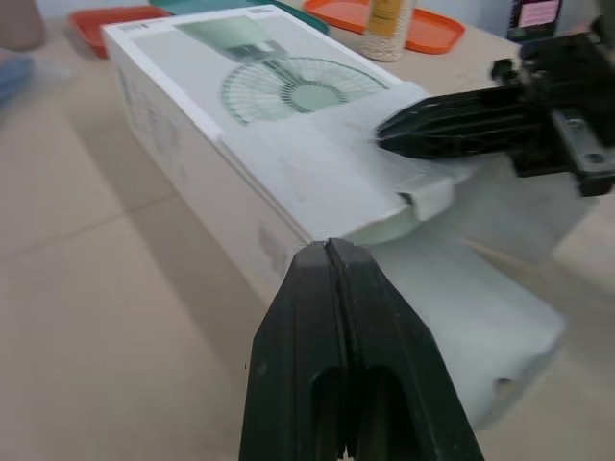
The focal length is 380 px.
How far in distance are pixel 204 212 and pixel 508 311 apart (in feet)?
0.67

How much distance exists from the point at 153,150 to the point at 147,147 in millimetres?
13

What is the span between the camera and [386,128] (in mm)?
211

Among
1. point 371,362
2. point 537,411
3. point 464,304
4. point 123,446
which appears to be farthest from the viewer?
point 464,304

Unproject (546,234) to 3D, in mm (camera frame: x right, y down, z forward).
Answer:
(157, 3, 250)

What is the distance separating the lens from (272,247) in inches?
7.24

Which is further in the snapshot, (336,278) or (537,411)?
(537,411)

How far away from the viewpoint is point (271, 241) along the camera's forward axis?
7.18 inches

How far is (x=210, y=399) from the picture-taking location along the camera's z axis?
0.18m

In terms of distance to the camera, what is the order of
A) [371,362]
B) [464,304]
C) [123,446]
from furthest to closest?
[464,304]
[123,446]
[371,362]

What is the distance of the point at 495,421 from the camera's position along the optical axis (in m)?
0.19

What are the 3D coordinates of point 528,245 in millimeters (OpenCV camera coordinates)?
(152, 10, 261)

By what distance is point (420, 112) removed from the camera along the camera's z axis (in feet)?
0.66

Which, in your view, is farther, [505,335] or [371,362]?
[505,335]

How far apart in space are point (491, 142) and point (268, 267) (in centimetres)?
13.1

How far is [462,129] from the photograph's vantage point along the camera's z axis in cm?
19.0

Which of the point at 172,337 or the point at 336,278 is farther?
the point at 172,337

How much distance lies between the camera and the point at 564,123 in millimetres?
168

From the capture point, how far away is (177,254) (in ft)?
0.79

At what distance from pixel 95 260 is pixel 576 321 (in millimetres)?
305

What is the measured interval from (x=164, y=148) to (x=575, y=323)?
0.29 metres

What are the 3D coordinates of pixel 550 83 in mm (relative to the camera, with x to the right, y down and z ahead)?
(112, -69, 175)

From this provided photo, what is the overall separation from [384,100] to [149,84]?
146 mm
